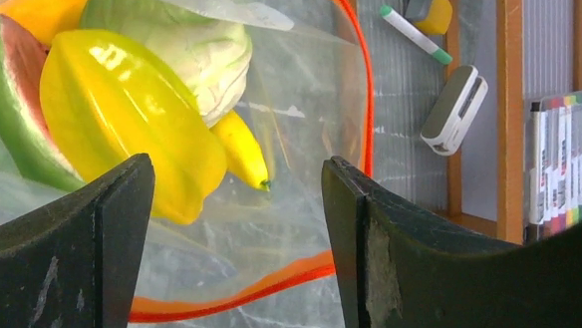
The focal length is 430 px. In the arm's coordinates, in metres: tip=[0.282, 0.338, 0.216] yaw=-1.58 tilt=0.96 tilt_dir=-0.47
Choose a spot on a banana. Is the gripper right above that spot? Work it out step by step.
Banana: pixel (242, 153)
Where the gripper would land: (188, 151)
Gap right in the image ≈ 0.059 m
Gap up in the image ≈ -0.011 m
Image right, in the arm's axes = (cos(yaw), sin(yaw)) = (cos(-1.58), sin(-1.58)) = (-0.009, -1.000)
Image up, in the arm's axes = (-sin(yaw), cos(yaw)) = (1.000, -0.009)
Move = gap right × image right + gap up × image up = 0.059 × (-0.009, -1.000) + (-0.011) × (1.000, -0.009) = (-0.012, -0.059) m
Target = tip + move = (0.282, 0.338) + (-0.012, -0.059) = (0.270, 0.279) m
Distance to move = √((-0.012)² + (-0.059)²) = 0.060 m
Lined up (within 0.02 m)? 0.060 ≥ 0.02, so no
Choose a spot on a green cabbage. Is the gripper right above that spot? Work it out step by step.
Green cabbage: pixel (196, 43)
Where the gripper would land: (188, 151)
Gap right in the image ≈ 0.013 m
Gap up in the image ≈ 0.048 m
Image right, in the arm's axes = (cos(yaw), sin(yaw)) = (cos(-1.58), sin(-1.58)) = (-0.009, -1.000)
Image up, in the arm's axes = (-sin(yaw), cos(yaw)) = (1.000, -0.009)
Move = gap right × image right + gap up × image up = 0.013 × (-0.009, -1.000) + 0.048 × (1.000, -0.009) = (0.048, -0.013) m
Target = tip + move = (0.282, 0.338) + (0.048, -0.013) = (0.330, 0.325) m
Distance to move = √(0.048² + (-0.013)²) = 0.050 m
Lined up (within 0.02 m)? 0.050 ≥ 0.02, so no
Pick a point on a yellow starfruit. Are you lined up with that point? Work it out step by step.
Yellow starfruit: pixel (123, 109)
Where the gripper would land: (188, 151)
Gap right in the image ≈ -0.027 m
Gap up in the image ≈ 0.019 m
Image right, in the arm's axes = (cos(yaw), sin(yaw)) = (cos(-1.58), sin(-1.58)) = (-0.009, -1.000)
Image up, in the arm's axes = (-sin(yaw), cos(yaw)) = (1.000, -0.009)
Move = gap right × image right + gap up × image up = -0.027 × (-0.009, -1.000) + 0.019 × (1.000, -0.009) = (0.019, 0.027) m
Target = tip + move = (0.282, 0.338) + (0.019, 0.027) = (0.301, 0.365) m
Distance to move = √(0.019² + 0.027²) = 0.033 m
Lined up (within 0.02 m)? 0.033 ≥ 0.02, so no
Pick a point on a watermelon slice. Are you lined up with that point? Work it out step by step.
Watermelon slice: pixel (8, 98)
Where the gripper would land: (188, 151)
Gap right in the image ≈ -0.065 m
Gap up in the image ≈ 0.022 m
Image right, in the arm's axes = (cos(yaw), sin(yaw)) = (cos(-1.58), sin(-1.58)) = (-0.009, -1.000)
Image up, in the arm's axes = (-sin(yaw), cos(yaw)) = (1.000, -0.009)
Move = gap right × image right + gap up × image up = -0.065 × (-0.009, -1.000) + 0.022 × (1.000, -0.009) = (0.023, 0.065) m
Target = tip + move = (0.282, 0.338) + (0.023, 0.065) = (0.305, 0.403) m
Distance to move = √(0.023² + 0.065²) = 0.069 m
Lined up (within 0.02 m)? 0.069 ≥ 0.02, so no
